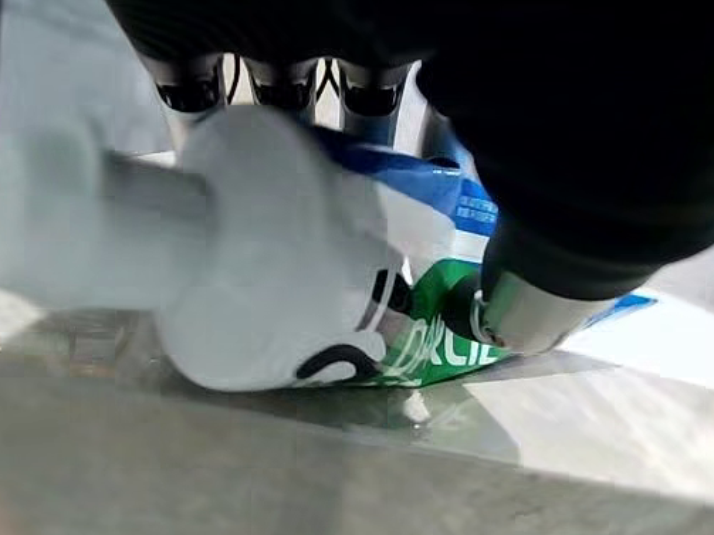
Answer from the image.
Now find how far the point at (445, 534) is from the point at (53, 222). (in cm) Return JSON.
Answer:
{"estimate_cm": 13.3}
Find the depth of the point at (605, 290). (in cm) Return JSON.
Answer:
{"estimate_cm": 8.7}
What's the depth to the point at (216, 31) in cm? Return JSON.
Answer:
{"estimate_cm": 7.4}
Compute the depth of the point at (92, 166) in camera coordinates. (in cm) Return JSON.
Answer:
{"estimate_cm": 6.9}
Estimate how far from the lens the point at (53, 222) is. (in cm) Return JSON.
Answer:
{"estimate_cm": 6.8}
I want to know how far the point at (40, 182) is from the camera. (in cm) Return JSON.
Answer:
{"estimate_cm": 6.6}
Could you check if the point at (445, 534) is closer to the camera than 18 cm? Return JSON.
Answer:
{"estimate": true}
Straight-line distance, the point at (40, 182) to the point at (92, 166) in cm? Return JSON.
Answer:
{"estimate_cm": 0.7}
